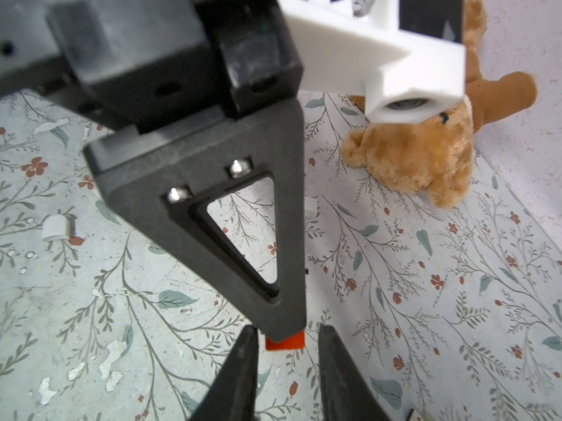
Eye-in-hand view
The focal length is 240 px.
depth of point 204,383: 18.9 cm
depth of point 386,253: 27.1 cm
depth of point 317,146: 31.3 cm
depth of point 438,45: 8.3 cm
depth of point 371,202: 29.5 cm
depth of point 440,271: 27.7 cm
